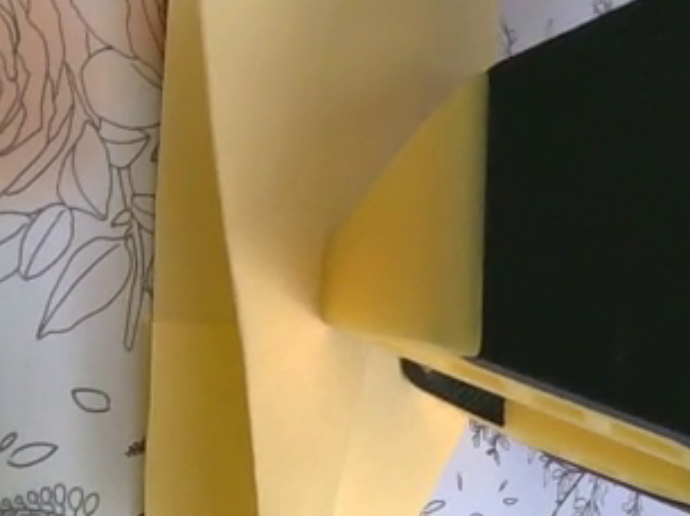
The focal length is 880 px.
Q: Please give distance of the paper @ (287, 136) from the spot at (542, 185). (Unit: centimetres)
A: 5.0
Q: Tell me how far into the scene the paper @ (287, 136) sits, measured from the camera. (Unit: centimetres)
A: 14.0
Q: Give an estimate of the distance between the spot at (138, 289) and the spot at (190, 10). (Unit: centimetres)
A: 4.3
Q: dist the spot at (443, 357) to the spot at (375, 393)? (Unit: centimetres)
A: 4.7
